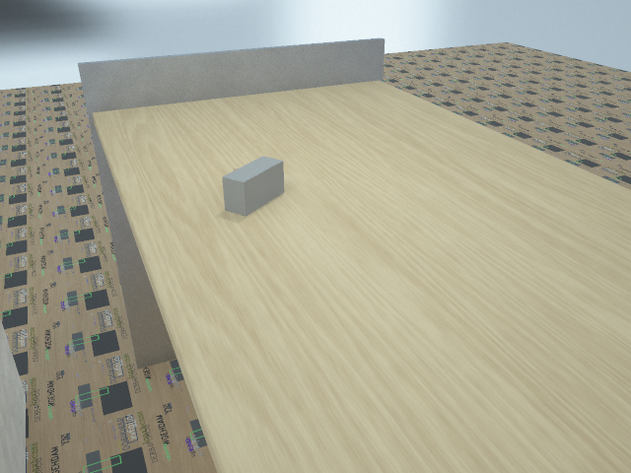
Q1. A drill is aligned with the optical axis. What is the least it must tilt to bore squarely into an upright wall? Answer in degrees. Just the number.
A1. 29

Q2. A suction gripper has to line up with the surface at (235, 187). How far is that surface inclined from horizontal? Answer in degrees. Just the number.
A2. 90

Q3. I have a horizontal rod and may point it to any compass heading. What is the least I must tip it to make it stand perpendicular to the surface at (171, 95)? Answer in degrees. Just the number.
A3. 0

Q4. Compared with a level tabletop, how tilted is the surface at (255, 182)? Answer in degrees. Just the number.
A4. 89

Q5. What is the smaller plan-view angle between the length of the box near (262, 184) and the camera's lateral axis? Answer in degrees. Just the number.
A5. 59

